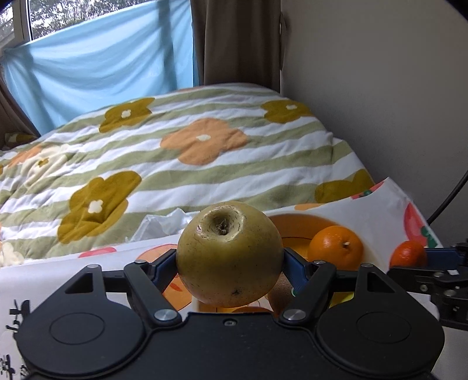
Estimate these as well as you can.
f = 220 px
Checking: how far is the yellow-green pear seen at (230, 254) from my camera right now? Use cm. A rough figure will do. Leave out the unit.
11
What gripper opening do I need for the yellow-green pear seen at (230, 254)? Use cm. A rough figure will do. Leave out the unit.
6
